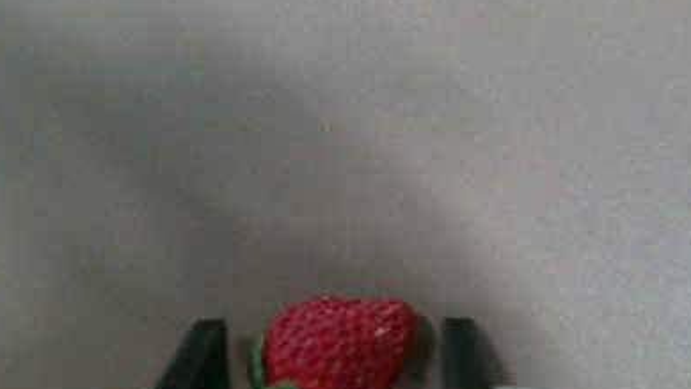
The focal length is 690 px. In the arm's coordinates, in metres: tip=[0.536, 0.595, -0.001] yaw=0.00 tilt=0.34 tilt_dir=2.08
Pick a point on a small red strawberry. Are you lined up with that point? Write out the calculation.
Small red strawberry: pixel (325, 365)
Going straight down, the gripper lands at: (333, 355)
Error right in the image ≈ 0.004 m
Error up in the image ≈ 0.002 m
Image right, in the arm's axes = (cos(yaw), sin(yaw)) = (cos(0.00), sin(0.00)) = (1.000, 0.000)
Image up, in the arm's axes = (-sin(yaw), cos(yaw)) = (0.000, 1.000)
Move = error right × image right + error up × image up = 0.004 × (1.000, 0.000) + 0.002 × (0.000, 1.000) = (0.004, 0.002) m
Target = tip + move = (0.536, 0.595) + (0.004, 0.002) = (0.540, 0.597) m
Distance to move = √(0.004² + 0.002²) = 0.004 m
Lined up (within 0.02 m)? 0.004 < 0.02, so yes
